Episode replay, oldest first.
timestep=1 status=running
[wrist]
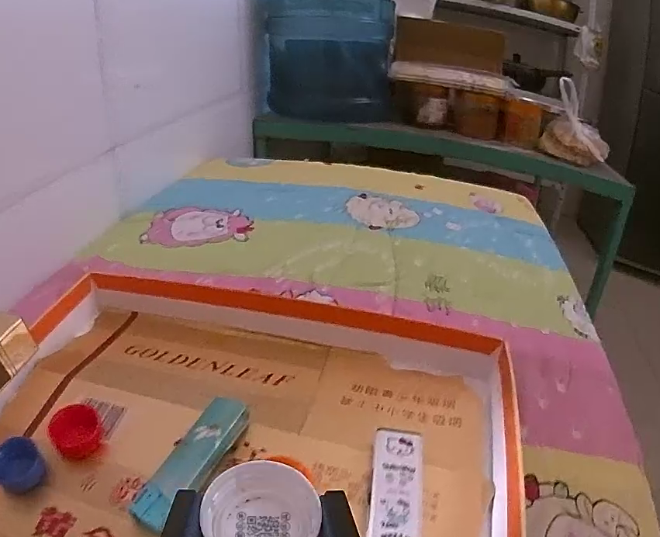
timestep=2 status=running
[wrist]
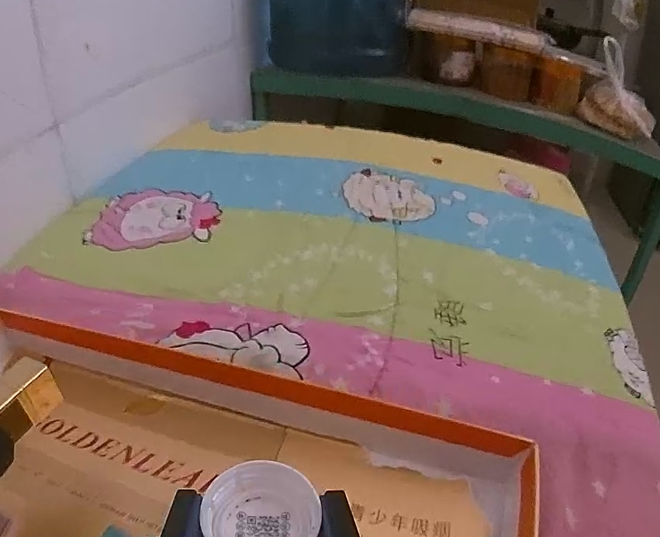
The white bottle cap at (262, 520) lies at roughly ten centimetres from the camera.
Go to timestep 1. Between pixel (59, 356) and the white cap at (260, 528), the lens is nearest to the white cap at (260, 528).
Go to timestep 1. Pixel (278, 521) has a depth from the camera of ten centimetres.
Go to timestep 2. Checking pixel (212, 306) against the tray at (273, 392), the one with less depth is the tray at (273, 392).
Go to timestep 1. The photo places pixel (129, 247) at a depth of forty-five centimetres.
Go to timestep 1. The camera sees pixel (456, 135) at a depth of ninety-seven centimetres.
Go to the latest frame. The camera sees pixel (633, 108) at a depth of seventy-three centimetres.
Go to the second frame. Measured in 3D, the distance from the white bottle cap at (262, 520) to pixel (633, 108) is ninety-three centimetres.
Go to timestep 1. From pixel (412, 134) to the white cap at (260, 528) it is ninety-one centimetres.
